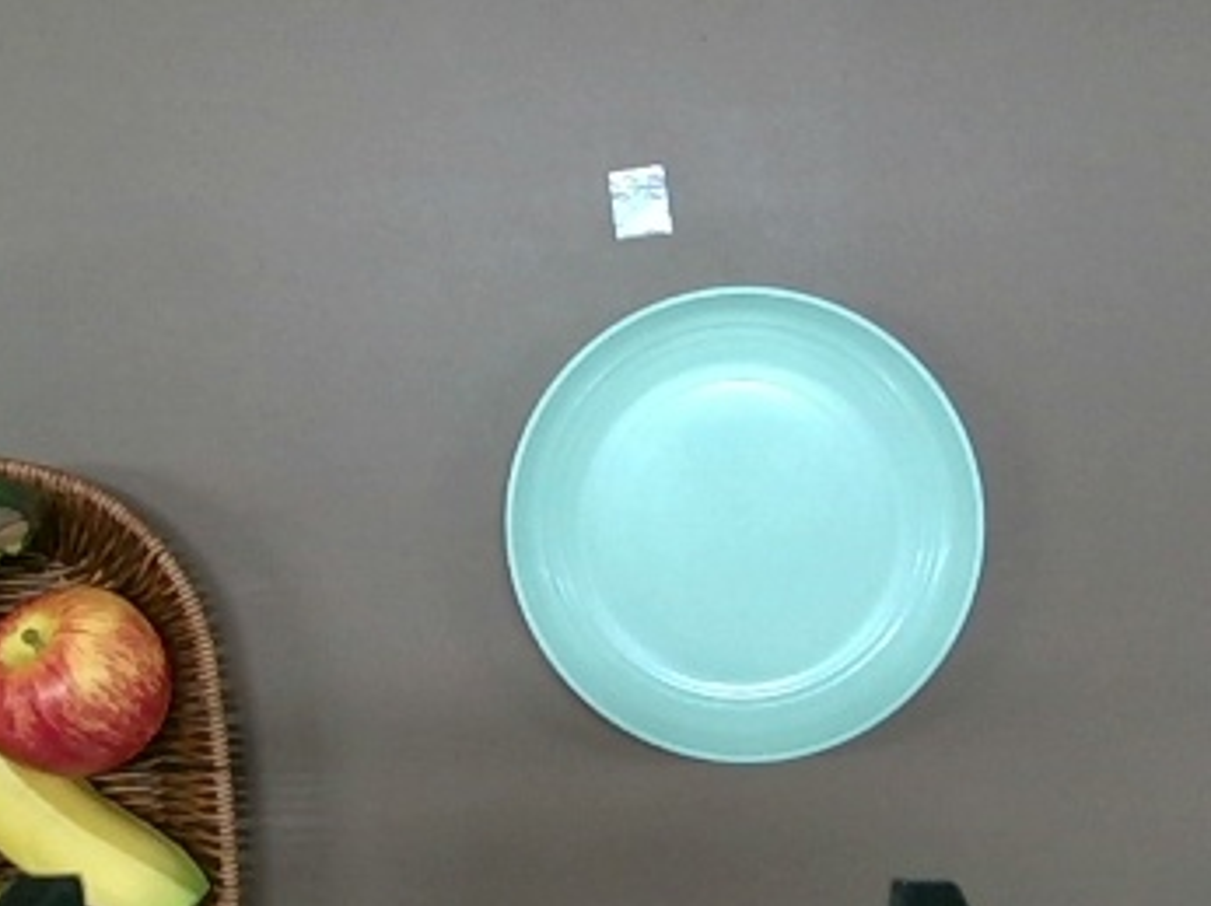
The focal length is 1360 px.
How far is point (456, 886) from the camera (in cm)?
58.9
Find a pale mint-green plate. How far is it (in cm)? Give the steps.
Position in the image: (743, 494)
Edges: (509, 524), (981, 524)
Size in pixels = 981 − 509 = 472 px
Actual size ≈ 19.6 cm
Depth = focal length × actual size ÷ size in pixels = 1360 × 19.6 ÷ 472 = 56.5 cm
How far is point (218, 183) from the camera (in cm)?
59.3
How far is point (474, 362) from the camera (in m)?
0.59
